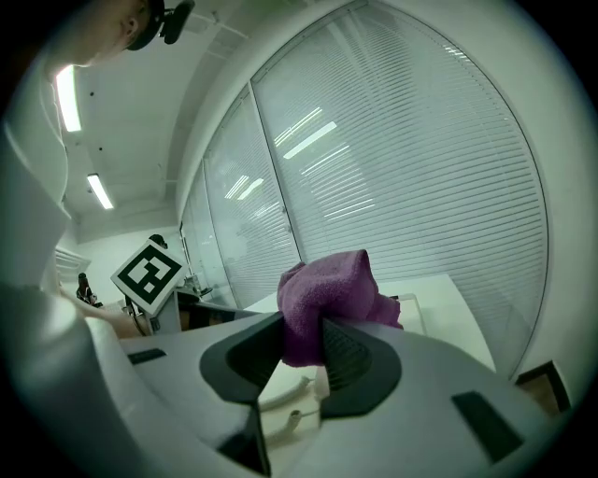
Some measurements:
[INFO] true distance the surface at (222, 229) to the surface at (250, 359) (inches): 56.9
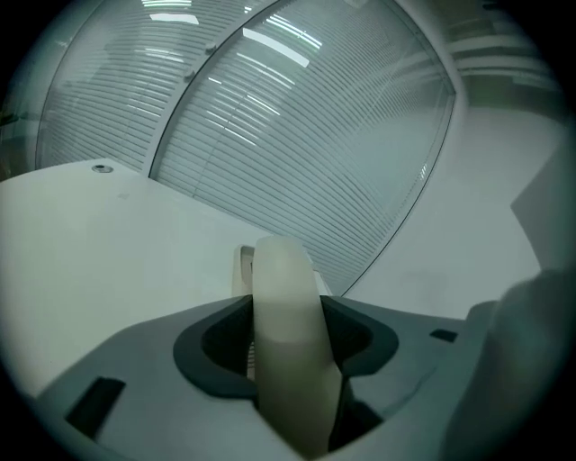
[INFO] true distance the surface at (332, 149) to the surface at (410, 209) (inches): 24.8
